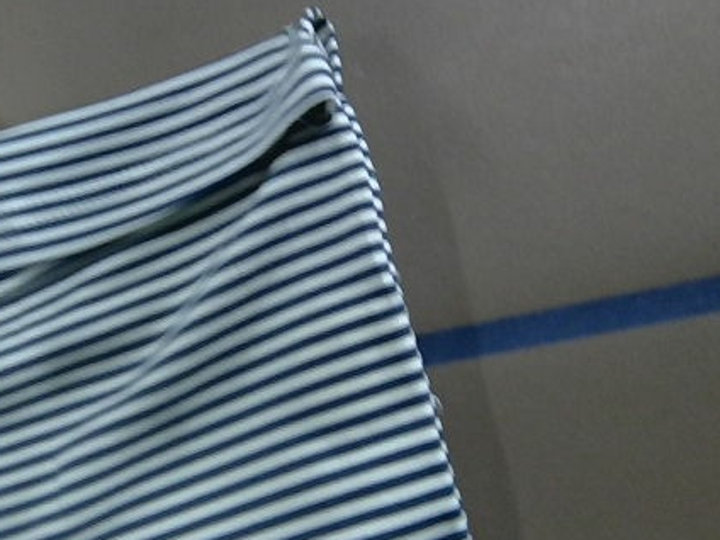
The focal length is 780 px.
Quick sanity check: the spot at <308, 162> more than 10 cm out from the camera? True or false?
True.

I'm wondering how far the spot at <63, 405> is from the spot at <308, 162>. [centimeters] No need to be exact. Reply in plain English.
Estimated: 11 cm.

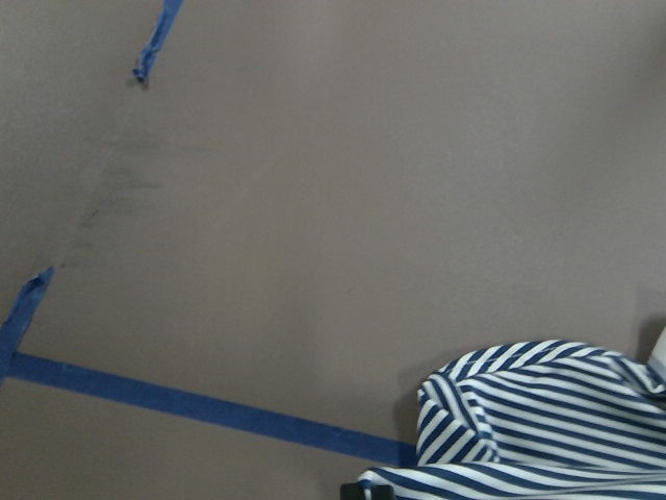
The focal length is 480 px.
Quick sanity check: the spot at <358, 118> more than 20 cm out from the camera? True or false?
True.

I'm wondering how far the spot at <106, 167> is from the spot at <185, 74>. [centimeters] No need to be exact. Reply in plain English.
Estimated: 7 cm.

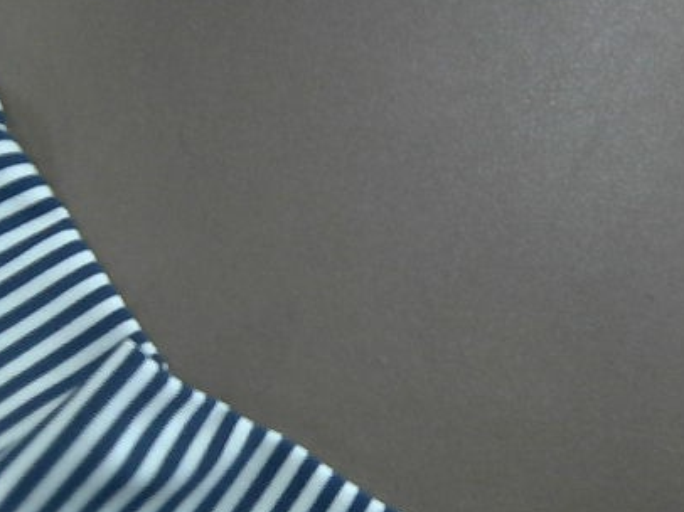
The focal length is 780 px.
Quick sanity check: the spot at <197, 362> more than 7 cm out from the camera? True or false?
True.

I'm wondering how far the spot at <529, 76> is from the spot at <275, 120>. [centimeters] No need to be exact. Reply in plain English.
Estimated: 6 cm.

